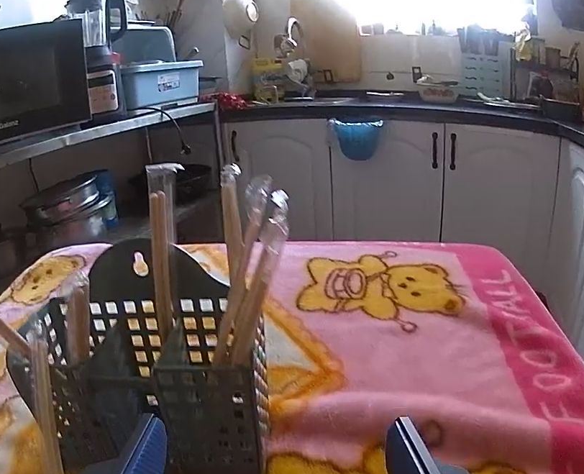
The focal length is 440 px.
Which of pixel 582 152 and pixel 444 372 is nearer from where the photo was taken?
pixel 444 372

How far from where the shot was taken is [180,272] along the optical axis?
300 mm

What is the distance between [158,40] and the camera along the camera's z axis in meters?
1.571

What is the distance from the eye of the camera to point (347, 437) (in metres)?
0.312

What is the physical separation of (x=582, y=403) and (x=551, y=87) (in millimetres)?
1693

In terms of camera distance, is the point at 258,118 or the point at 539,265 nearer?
the point at 539,265

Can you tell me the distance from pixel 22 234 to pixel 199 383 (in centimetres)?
111.2

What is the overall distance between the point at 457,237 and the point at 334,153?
20.90 inches

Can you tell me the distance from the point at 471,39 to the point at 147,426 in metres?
2.077

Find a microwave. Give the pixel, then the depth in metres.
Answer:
(6, 88), 0.768 metres

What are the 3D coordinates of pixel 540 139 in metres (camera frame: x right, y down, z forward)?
(0.827, -0.361, 1.296)

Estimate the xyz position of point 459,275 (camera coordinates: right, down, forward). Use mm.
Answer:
(231, 47, 580)

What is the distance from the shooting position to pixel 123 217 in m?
1.472

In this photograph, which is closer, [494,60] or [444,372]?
[444,372]

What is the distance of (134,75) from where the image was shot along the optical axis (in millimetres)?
1288

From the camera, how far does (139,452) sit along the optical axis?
9.0 centimetres

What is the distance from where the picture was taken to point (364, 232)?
64.85 inches

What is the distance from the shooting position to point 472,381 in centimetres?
36.7
